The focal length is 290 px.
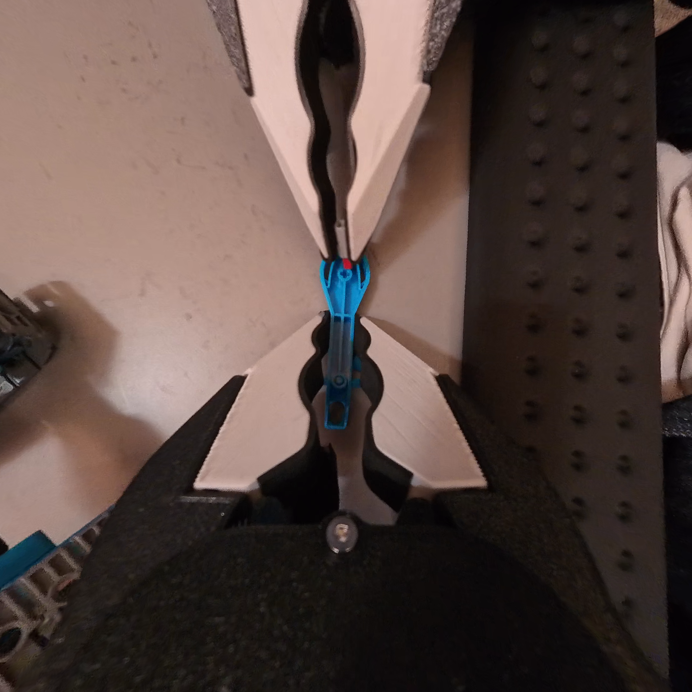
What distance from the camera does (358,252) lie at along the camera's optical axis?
0.421ft

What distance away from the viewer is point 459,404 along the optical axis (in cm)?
8.4

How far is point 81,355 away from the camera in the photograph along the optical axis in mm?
144

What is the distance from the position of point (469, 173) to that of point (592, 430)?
15.0 cm

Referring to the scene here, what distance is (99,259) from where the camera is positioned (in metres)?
0.148

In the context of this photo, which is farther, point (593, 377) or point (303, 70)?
point (593, 377)

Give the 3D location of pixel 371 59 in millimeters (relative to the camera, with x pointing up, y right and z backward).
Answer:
(88, 8, -90)

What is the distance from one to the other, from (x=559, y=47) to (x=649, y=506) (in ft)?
0.780

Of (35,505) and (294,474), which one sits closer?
(294,474)

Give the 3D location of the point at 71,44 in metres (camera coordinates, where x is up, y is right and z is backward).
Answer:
(0.162, -0.148, -0.157)

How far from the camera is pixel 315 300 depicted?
15.5 cm

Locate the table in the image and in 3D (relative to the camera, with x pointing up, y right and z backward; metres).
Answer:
[131,168], at (0.094, -0.114, -0.154)

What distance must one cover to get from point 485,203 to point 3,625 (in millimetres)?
231

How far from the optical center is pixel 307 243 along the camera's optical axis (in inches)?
6.20

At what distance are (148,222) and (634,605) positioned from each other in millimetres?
297

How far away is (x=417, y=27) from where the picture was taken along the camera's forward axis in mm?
84

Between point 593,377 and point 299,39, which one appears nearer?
point 299,39

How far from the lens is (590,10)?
0.158 metres
